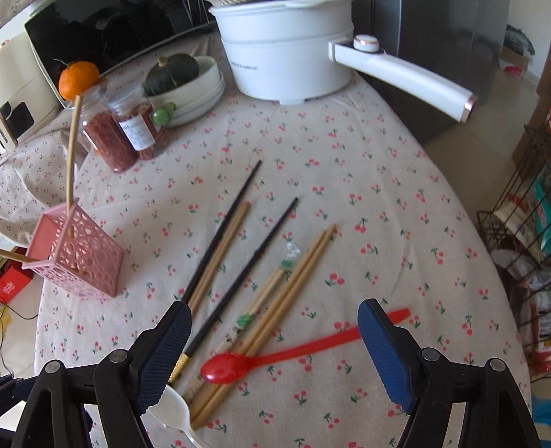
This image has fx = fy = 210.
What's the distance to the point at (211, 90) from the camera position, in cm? Around 37.0 centimeters.
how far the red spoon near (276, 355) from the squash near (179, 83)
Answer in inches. Looks like 16.3 inches.
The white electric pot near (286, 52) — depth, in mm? Maybe 295 millimeters.
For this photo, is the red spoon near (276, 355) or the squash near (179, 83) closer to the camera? That's the red spoon.
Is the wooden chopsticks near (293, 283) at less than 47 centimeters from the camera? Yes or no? Yes.
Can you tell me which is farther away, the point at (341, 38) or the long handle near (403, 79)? It would be the point at (341, 38).
